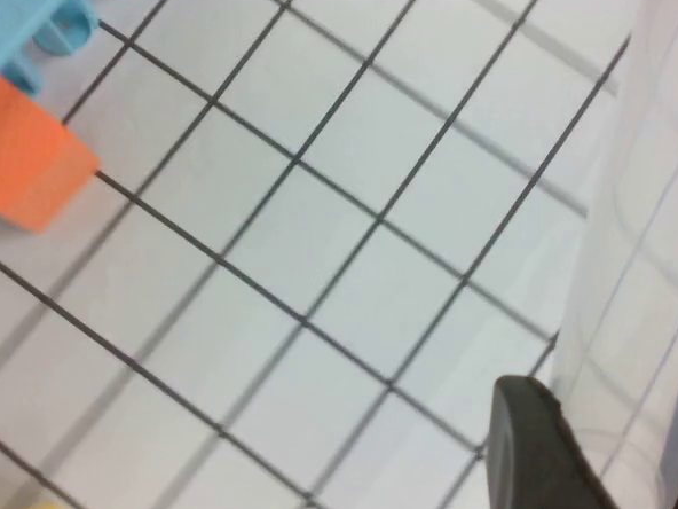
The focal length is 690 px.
What is the depth value of the spot at pixel (162,272)?
Answer:
25.9 cm
Say whether the spot at pixel (200,504) sits closer to the lens than the spot at pixel (387,63) does. Reply YES or NO.
Answer:
YES
What's the camera's distance to the spot at pixel (431,291)?
Answer:
26.2 cm
What is the direct line distance between the spot at pixel (218,381) and the spot at pixel (195,457)?
Answer:
2.7 cm
Between the spot at pixel (162,272) and the spot at pixel (113,189), what's the distance?
Answer:
3.7 cm
how far is the spot at pixel (387,63) from the spot at pixel (200,504) in real life
Answer:
18.1 cm
